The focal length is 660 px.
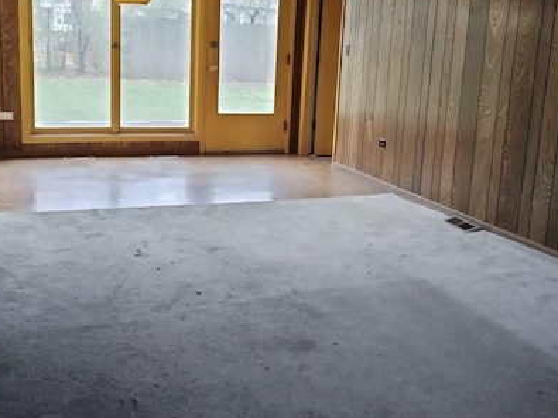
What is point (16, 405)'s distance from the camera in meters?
2.26

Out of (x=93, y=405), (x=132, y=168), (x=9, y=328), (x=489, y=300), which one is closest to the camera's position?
(x=93, y=405)

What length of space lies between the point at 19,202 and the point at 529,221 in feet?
11.6

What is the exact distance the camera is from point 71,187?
5.33m

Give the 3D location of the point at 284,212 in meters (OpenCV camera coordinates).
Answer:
(0.04, 0.02, 4.83)

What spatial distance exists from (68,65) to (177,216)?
283 centimetres

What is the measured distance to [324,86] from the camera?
23.6 feet

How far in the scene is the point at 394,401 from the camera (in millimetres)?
2399

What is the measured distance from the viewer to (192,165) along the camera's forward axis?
6.52 meters

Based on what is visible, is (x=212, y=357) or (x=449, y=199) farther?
(x=449, y=199)

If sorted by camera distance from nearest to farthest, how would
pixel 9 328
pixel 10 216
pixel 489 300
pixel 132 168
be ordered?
pixel 9 328 → pixel 489 300 → pixel 10 216 → pixel 132 168

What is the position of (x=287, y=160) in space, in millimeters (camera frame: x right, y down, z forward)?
(93, -530, 7082)

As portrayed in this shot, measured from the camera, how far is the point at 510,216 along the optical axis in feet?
14.4

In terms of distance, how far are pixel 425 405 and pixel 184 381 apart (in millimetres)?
878

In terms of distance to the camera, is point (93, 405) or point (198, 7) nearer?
point (93, 405)

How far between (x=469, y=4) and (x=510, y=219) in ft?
5.12

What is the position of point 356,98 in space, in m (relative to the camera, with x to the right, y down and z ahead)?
(0.74, -1.05, 6.16)

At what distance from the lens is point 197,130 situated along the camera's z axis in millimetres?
7133

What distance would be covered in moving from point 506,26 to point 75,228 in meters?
3.11

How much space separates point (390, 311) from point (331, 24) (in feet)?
15.0

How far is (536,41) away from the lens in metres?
4.05

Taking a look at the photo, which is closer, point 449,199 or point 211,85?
point 449,199

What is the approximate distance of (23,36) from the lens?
20.5ft
